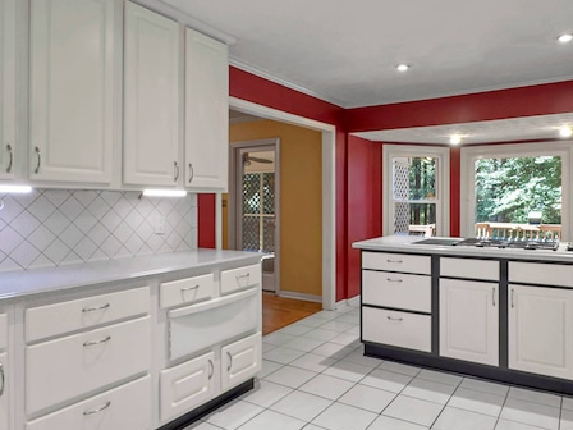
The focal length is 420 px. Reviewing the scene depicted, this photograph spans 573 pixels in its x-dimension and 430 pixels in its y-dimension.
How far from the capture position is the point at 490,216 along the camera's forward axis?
529 centimetres

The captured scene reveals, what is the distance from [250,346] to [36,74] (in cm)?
195

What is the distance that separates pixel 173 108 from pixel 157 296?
3.72 ft

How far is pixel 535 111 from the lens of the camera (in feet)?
12.0

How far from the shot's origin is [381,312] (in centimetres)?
341

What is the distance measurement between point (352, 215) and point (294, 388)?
2470mm

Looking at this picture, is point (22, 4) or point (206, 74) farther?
point (206, 74)

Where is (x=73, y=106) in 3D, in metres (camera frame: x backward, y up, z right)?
(-2.16, 0.53, -1.04)

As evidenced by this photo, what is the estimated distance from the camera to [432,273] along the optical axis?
315cm

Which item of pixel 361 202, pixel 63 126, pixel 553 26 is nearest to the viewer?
pixel 63 126

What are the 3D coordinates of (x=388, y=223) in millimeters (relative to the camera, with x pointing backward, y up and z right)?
(-5407, -106, 1333)

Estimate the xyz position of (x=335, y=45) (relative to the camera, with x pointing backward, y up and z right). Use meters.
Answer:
(-3.02, 1.24, 0.36)

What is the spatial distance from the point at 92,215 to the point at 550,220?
5047 mm

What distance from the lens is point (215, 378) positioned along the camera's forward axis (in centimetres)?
261

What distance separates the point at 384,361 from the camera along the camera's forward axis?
341cm

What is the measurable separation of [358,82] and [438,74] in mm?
738

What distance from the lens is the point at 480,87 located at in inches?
153

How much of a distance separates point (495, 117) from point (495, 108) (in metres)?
0.08

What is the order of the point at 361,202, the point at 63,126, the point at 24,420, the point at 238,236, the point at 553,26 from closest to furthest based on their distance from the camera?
the point at 24,420, the point at 63,126, the point at 553,26, the point at 361,202, the point at 238,236

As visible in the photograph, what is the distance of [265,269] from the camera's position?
5903 millimetres

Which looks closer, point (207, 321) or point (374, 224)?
point (207, 321)

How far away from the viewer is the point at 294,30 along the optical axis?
2760 mm

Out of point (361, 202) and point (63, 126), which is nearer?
point (63, 126)
